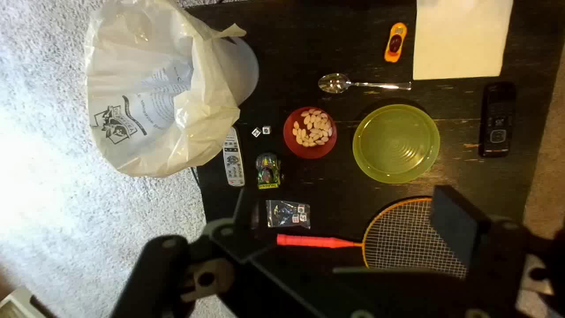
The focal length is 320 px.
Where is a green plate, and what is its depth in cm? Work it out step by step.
Pixel: (397, 134)
Edges: (353, 143), (439, 143)
Span in pixels = 439 - 353 = 86 px
Actual span ≈ 18.7 cm
Distance from the camera = focal length · actual span / span in pixels = 320 · 18.7 / 86 = 69.6 cm
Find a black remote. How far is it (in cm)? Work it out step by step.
Pixel: (499, 98)
Edges: (495, 156), (500, 82)
Span in pixels = √((500 - 495)² + (156 - 82)²) = 74 px
Actual span ≈ 15.6 cm
Distance from the camera = focal length · actual span / span in pixels = 320 · 15.6 / 74 = 67.5 cm
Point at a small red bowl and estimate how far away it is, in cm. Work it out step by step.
Pixel: (312, 153)
Edges: (283, 132), (337, 132)
Span in pixels = 337 - 283 = 54 px
Actual span ≈ 12.8 cm
Distance from the camera = focal length · actual span / span in pixels = 320 · 12.8 / 54 = 75.9 cm
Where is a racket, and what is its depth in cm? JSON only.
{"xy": [403, 244], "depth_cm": 84.2}
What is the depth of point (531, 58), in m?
0.626
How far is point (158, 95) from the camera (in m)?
0.652
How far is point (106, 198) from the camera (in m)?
1.684
